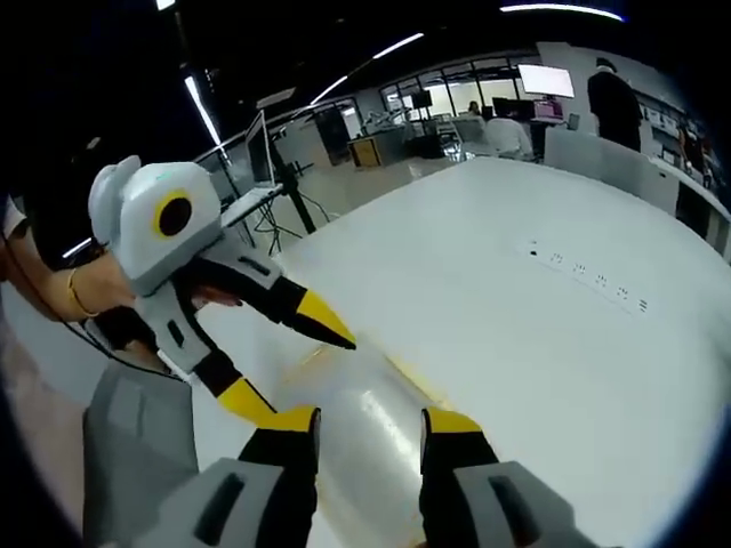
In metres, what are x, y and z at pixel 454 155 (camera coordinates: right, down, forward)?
(1.608, -2.554, 3.732)

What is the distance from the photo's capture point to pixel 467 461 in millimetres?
62

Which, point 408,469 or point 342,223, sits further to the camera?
point 342,223

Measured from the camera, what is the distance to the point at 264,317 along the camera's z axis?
0.41 m

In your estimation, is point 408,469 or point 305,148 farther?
point 305,148

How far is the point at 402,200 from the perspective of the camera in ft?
2.10

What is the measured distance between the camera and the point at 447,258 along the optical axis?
37.8 cm

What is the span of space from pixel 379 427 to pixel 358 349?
10.6 cm

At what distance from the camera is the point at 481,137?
1613 mm

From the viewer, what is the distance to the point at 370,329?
1.028 ft

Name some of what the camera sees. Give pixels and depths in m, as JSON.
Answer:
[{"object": "container", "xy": [368, 440], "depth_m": 0.202}, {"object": "tabletop", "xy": [548, 354], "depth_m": 0.199}]

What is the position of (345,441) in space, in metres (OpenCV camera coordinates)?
(-0.022, 0.147, 0.207)

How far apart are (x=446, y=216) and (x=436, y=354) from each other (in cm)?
35.3

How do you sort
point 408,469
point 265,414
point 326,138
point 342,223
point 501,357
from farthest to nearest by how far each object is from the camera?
point 326,138 > point 342,223 > point 501,357 > point 408,469 > point 265,414

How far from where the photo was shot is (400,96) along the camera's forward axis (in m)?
4.22

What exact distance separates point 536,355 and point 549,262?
17.9 cm

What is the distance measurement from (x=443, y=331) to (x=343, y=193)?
3.69 meters

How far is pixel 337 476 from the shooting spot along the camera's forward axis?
0.18 metres
